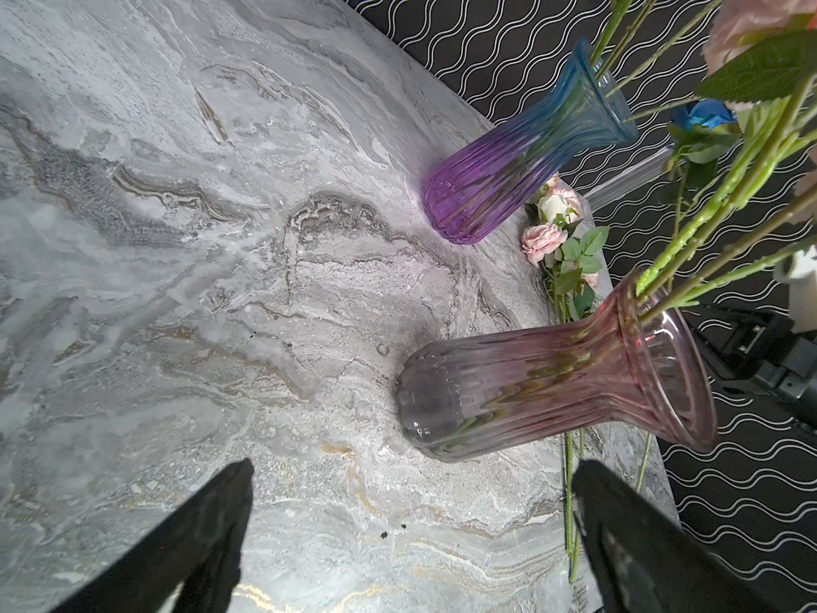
**Question:** For the fingers to point straight at the purple vase @ <491, 177>, how much horizontal and vertical travel is needed? [centimeters] Roughly is fine.
**Answer:** right 8 cm, then up 2 cm

**Question:** How far to the side of the end effector does the pink vase @ <491, 392> lie? [centimeters] Roughly is fine.
**Answer:** right 5 cm

**Question:** how far in front of the tool tip is the pink vase @ <491, 392>, along the approach
[centimeters] Roughly is fine.
**Answer:** 13 cm

